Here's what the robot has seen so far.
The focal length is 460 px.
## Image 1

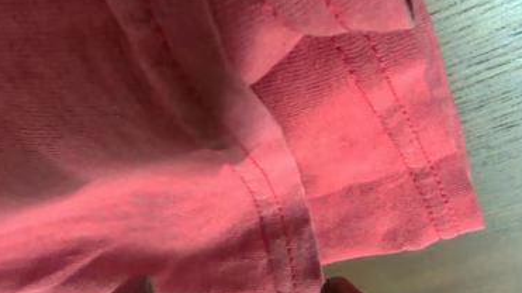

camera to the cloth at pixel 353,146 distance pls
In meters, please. 0.12 m
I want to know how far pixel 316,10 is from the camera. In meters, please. 0.08 m
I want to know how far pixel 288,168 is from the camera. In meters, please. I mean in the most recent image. 0.12 m
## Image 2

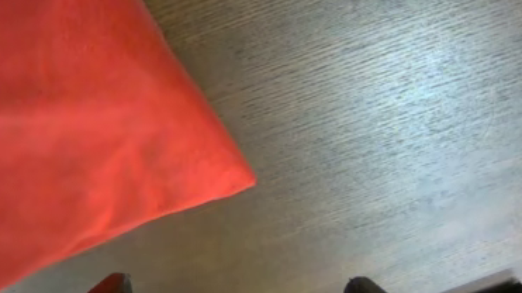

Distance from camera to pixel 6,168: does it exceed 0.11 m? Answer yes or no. yes
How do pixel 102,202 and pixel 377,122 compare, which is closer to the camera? pixel 102,202
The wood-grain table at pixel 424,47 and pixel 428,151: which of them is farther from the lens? pixel 428,151
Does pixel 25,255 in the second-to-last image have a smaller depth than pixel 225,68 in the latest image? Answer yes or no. yes
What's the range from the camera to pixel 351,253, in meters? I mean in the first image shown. 0.17 m
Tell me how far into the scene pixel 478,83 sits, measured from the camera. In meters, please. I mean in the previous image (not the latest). 0.12 m
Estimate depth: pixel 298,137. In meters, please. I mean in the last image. 0.25 m
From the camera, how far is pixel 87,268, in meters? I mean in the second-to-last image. 0.16 m
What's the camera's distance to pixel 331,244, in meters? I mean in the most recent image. 0.30 m
